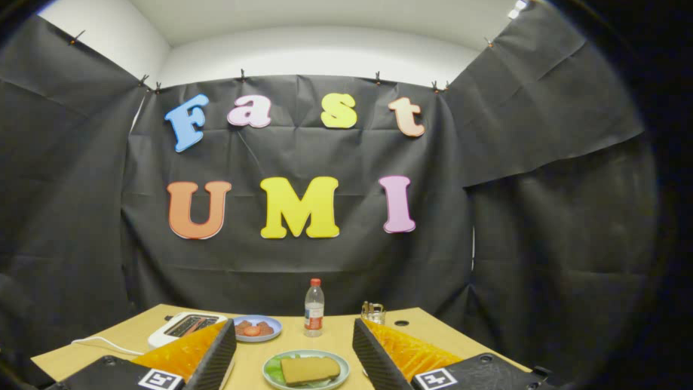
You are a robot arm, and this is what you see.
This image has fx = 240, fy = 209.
(1) What depth does the camera see the green plate located at [272, 376] at, in centimeters? Just the number.
Solution: 36.5
(2) How far away from the viewer does the blue plate located at [257, 328] sit, in centimeters? Just the number.
Solution: 62.9
(3) closest to cam between point [411, 245] and the white toaster located at [185, 327]?
Solution: white toaster located at [185, 327]
(4) closer one? point [373, 46] / point [148, 87]
Solution: point [148, 87]
(5) Along the viewing direction, how far away is point [377, 221], in centimeters? Just the number.
Solution: 111.7
(6) What's the distance from my viewpoint to point [260, 309], in centimeters? Just the number.
Solution: 90.5
(7) What's the camera depth reading for point [295, 262], in centimeters? Just the number.
Solution: 100.1
(8) Let me know the depth of point [234, 226]. Report lengths in centimeters. Just the number.
Solution: 96.7
